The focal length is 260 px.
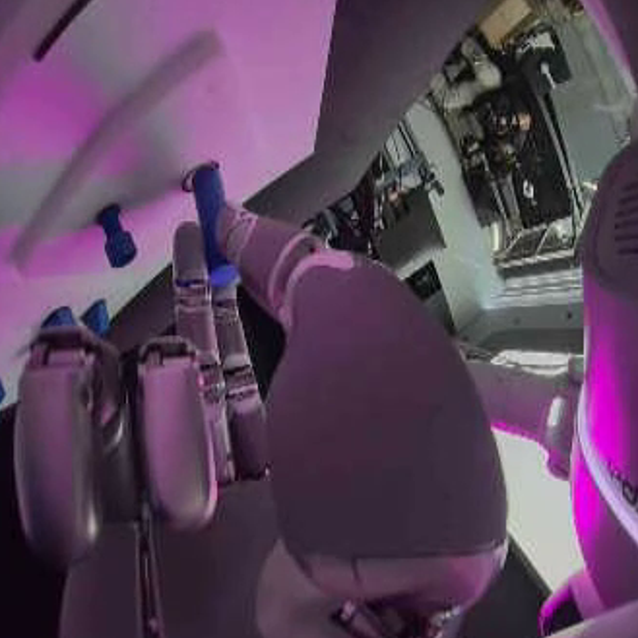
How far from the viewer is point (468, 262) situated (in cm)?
286.2

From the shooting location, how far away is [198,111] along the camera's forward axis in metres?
0.085

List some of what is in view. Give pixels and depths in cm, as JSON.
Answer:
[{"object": "small blue peg", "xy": [206, 210], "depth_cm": 11.4}]

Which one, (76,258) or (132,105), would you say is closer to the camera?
(132,105)

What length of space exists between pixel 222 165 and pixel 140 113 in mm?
73

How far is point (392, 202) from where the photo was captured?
4.874ft

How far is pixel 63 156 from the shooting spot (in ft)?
0.166

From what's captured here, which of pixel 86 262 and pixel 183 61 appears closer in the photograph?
pixel 183 61

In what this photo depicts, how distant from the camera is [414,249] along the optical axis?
1.482 metres

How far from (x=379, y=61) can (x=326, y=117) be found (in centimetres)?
5.4

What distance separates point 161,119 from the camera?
0.073 m

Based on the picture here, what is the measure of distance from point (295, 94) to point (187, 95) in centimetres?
7.0

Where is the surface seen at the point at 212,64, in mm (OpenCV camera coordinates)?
(-35, -73, 71)

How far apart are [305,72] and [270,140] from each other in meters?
0.049

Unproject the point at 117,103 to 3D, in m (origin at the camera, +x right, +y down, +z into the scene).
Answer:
(-0.059, -0.054, 0.054)

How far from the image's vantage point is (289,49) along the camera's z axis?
90 mm

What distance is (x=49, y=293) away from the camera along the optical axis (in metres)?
0.093
